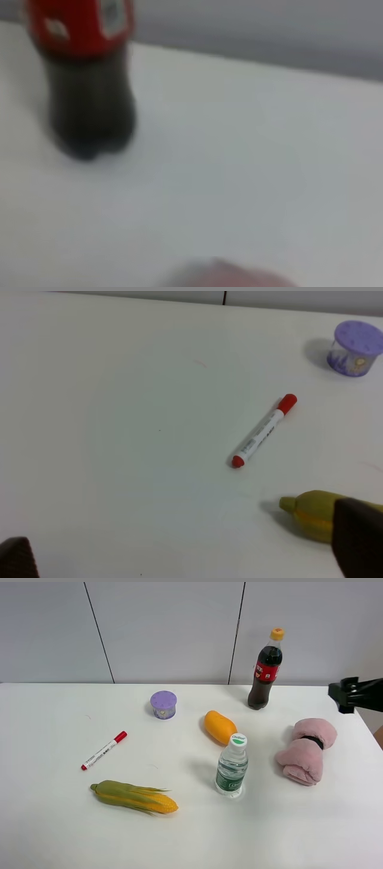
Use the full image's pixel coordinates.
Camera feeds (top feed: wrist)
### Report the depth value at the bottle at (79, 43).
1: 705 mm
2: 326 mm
2

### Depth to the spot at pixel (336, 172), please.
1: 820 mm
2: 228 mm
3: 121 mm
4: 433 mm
4

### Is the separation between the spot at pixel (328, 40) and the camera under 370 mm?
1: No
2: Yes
1

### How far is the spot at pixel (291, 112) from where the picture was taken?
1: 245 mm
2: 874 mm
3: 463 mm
3

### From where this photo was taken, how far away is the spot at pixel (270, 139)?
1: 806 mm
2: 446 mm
2

